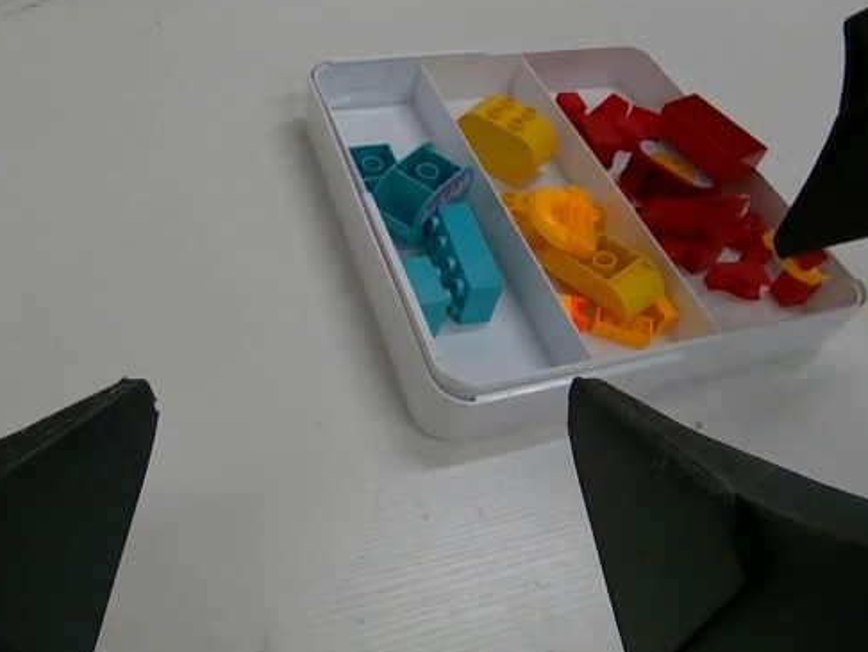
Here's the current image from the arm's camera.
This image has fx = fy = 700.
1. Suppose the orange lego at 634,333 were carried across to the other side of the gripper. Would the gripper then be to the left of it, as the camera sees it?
no
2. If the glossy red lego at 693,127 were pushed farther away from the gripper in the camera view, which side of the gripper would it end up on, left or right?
right
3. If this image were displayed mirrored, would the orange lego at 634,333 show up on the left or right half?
left
